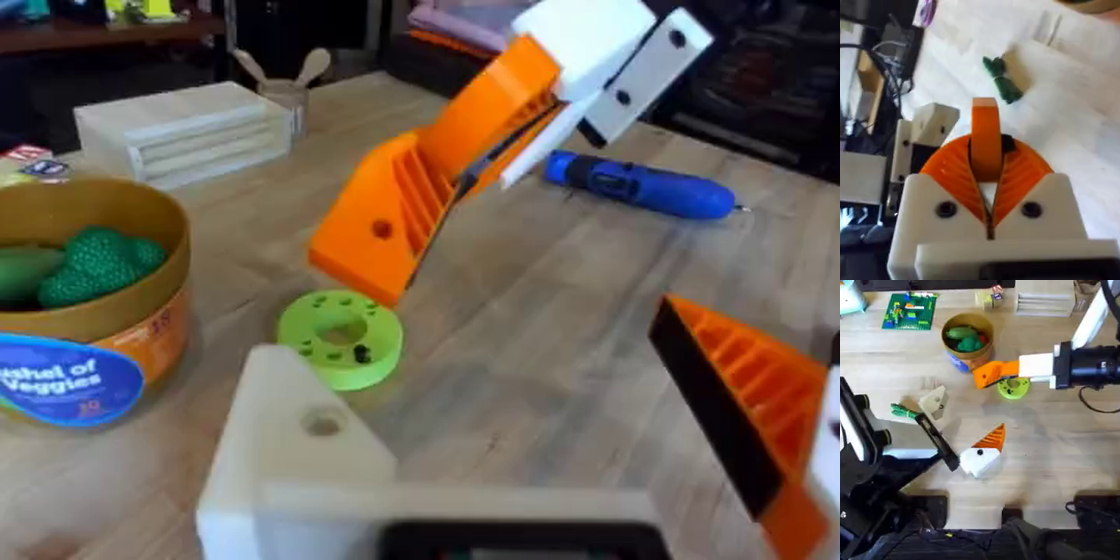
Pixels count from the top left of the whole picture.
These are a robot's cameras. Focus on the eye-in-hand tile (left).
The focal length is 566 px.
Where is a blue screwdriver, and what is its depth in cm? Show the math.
Pixel: (640, 184)
Endpoints: (639, 206), (647, 166)
Span in the image = √((647 − 639)² + (206 − 166)²) = 41 px
Physical span ≈ 4.4 cm
Depth = focal length × physical span / span in the image = 566 × 4.4 / 41 = 60.7 cm
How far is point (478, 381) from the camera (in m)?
0.398
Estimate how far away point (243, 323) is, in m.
0.417
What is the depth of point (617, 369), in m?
0.427
